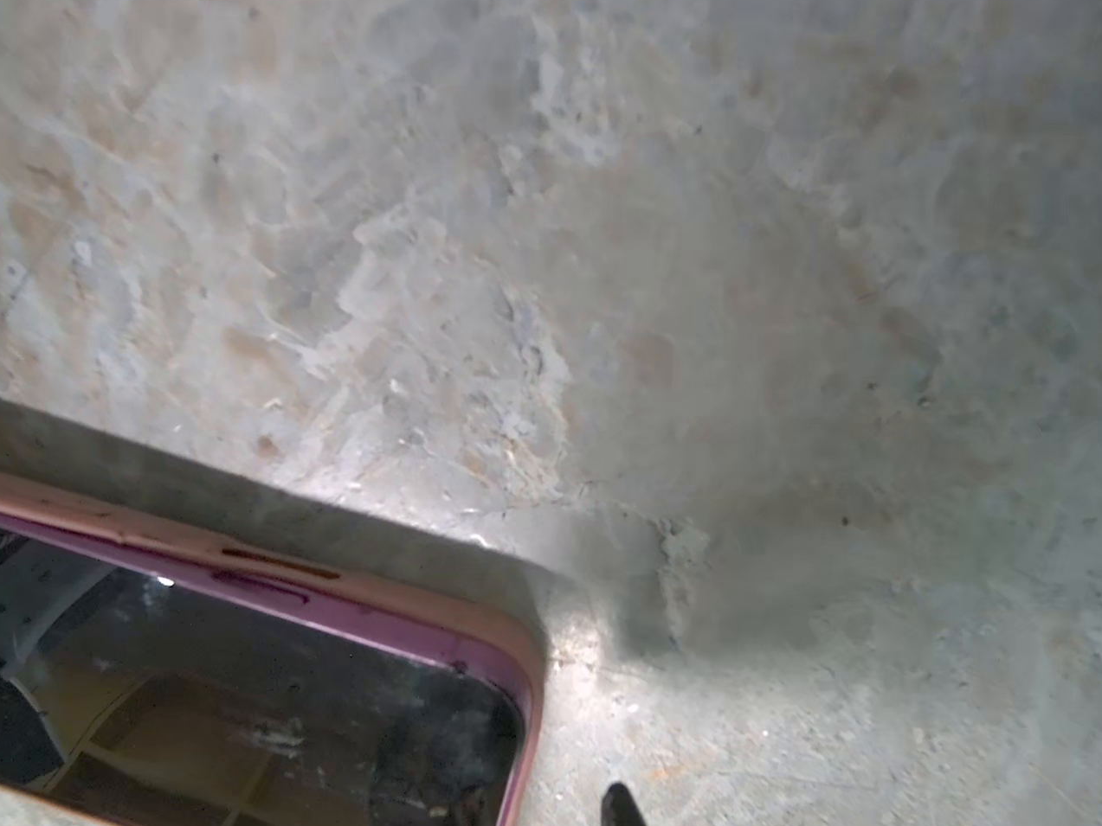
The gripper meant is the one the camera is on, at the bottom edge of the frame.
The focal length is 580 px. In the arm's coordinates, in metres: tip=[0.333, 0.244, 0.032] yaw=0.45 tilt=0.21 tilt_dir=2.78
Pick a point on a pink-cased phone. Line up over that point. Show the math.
Pink-cased phone: pixel (426, 627)
Spot straight below the gripper: (546, 741)
Offset right in the image ≈ -0.021 m
Offset up in the image ≈ 0.023 m
Image right, in the arm's axes = (cos(yaw), sin(yaw)) = (cos(0.45), sin(0.45)) = (0.900, 0.435)
Image up, in the arm's axes = (-sin(yaw), cos(yaw)) = (-0.435, 0.900)
Move = offset right × image right + offset up × image up = -0.021 × (0.900, 0.435) + 0.023 × (-0.435, 0.900) = (-0.029, 0.012) m
Goal = tip + move = (0.333, 0.244) + (-0.029, 0.012) = (0.304, 0.256) m
Distance to move = √((-0.029)² + 0.012²) = 0.031 m
Lined up before the move (within 0.02 m)? 0.031 ≥ 0.02, so no
